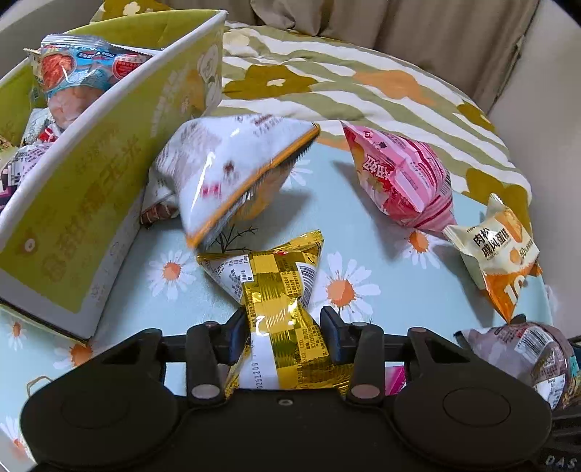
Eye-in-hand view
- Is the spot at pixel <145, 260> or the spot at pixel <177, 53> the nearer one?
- the spot at pixel <177, 53>
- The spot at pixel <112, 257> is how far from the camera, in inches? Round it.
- 6 in
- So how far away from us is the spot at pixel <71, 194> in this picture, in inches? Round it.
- 4 in
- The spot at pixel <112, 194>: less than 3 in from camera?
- no
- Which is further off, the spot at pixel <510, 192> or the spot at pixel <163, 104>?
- the spot at pixel <510, 192>
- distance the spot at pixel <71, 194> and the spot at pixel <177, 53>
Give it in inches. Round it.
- 5 in
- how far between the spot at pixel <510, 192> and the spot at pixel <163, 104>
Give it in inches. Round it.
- 32 in
